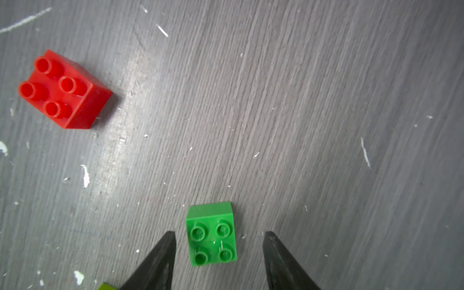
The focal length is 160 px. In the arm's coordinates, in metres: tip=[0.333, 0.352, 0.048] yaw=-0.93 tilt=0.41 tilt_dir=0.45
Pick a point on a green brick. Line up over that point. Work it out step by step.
Green brick: at (210, 219)
Spot straight below the gripper: (225, 229)
Gap right in the picture ≈ -0.010 m
Gap up in the picture ≈ 0.005 m
Picture right, in the arm's axes = (cos(yaw), sin(yaw)) = (cos(-0.93), sin(-0.93)) = (0.598, -0.802)
Picture up, in the arm's axes = (-sin(yaw), cos(yaw)) = (0.802, 0.598)
Move = gap right · picture right + gap up · picture up = -0.010 · (0.598, -0.802) + 0.005 · (0.802, 0.598) = (-0.002, 0.011) m
New position = tip + move = (0.333, 0.352) + (-0.002, 0.011) = (0.331, 0.363) m
Distance to move = √((-0.002)² + 0.011²) = 0.011 m
Lined up to begin with (within 0.02 m)? 0.011 < 0.02, so yes
